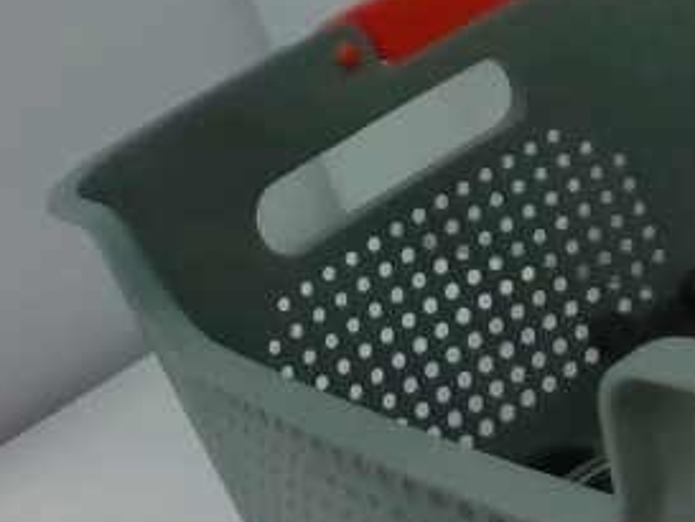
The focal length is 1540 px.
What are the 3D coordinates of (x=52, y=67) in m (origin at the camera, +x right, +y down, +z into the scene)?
(-0.166, -0.109, 0.861)

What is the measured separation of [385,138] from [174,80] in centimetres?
13.0

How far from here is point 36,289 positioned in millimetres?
882

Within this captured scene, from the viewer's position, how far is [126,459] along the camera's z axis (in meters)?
0.77

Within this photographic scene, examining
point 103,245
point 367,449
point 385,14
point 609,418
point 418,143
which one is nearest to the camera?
point 609,418

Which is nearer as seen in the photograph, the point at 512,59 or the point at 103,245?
the point at 103,245

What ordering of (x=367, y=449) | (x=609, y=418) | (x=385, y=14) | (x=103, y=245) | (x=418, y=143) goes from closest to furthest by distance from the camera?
(x=609, y=418), (x=367, y=449), (x=103, y=245), (x=385, y=14), (x=418, y=143)

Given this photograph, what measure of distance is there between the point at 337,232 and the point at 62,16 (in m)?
0.38

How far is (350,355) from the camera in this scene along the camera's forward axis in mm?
538

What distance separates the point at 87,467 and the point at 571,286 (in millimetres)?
312

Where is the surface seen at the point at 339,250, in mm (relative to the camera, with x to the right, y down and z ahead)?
(-3, -4, 535)

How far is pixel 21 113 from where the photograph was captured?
2.814 feet

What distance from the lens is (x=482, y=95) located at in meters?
0.76

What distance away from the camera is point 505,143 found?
56.1cm

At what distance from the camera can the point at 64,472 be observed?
0.79 metres

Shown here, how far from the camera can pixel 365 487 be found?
0.35 metres

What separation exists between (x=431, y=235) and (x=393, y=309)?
0.03 metres

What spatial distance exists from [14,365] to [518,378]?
40.1 centimetres

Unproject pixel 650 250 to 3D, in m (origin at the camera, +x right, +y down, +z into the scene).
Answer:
(0.115, -0.004, 0.589)

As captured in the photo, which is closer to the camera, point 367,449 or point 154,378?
point 367,449

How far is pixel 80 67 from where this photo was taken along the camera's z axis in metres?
0.87

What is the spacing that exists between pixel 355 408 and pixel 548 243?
255 mm
